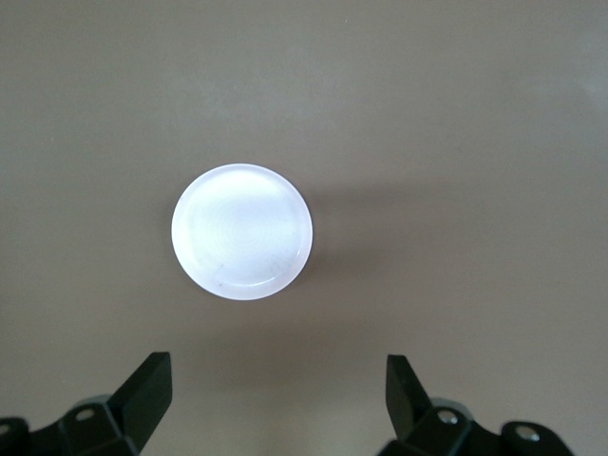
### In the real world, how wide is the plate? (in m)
0.186 m

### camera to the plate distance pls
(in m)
0.501 m

